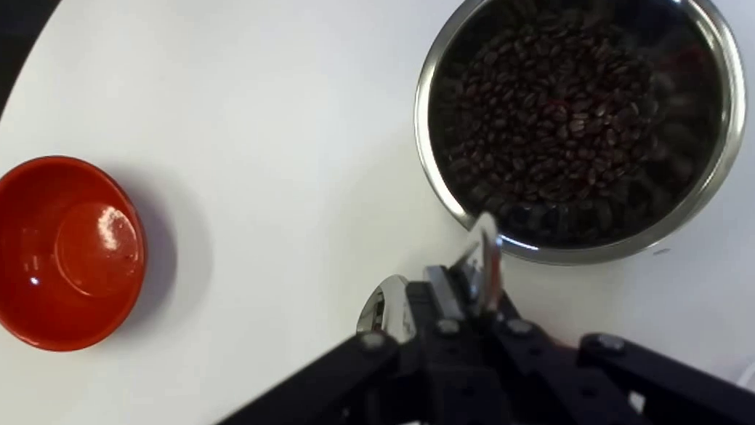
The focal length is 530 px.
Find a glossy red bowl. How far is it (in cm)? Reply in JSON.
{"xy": [57, 254], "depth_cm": 49.7}
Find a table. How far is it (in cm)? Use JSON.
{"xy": [264, 164], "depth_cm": 46.6}
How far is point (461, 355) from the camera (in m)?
0.12
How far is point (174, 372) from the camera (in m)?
0.50
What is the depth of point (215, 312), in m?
0.48
